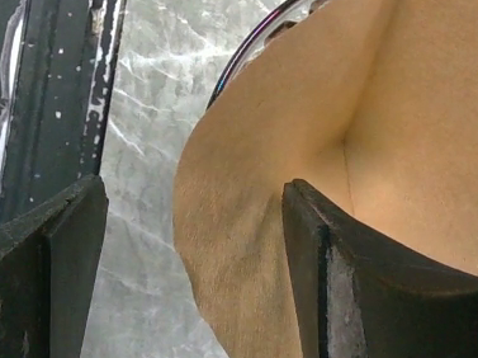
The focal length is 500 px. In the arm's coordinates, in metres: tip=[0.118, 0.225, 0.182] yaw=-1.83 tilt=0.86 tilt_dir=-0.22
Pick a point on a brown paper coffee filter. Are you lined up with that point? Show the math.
Brown paper coffee filter: pixel (435, 99)
Spot straight below the gripper: (202, 183)
Offset right in the picture: about 0.066 m
Offset up in the picture: about 0.025 m
Picture right, in the arm's axes = (cos(yaw), sin(yaw)) = (cos(-1.83), sin(-1.83)) = (-0.256, -0.967)
Picture up, in the arm's axes = (-sin(yaw), cos(yaw)) = (0.967, -0.256)
Move = offset right * picture right + offset up * picture up = 0.066 * (-0.256, -0.967) + 0.025 * (0.967, -0.256) = (0.007, -0.070) m
New position = tip + move = (0.118, 0.225) + (0.007, -0.070) = (0.125, 0.155) m
Length of the move = sqrt(0.007^2 + (-0.070)^2) = 0.070 m
Lined up (within 0.02 m)? 0.070 >= 0.02, so no
